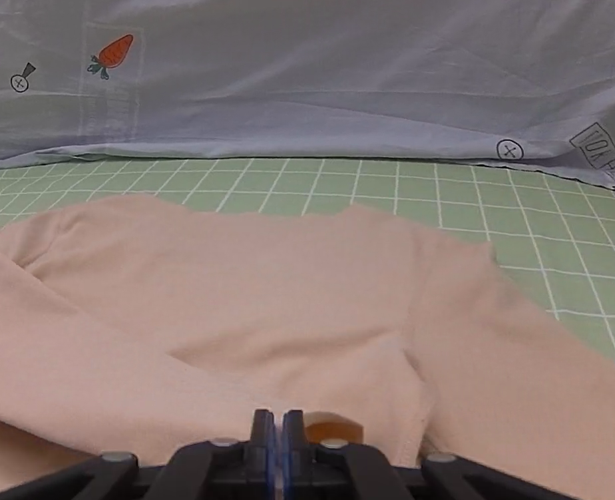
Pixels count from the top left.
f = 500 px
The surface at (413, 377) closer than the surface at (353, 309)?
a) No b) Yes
b
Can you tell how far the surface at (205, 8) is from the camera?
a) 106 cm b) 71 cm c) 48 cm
c
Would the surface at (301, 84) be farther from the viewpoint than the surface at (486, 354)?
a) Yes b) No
a
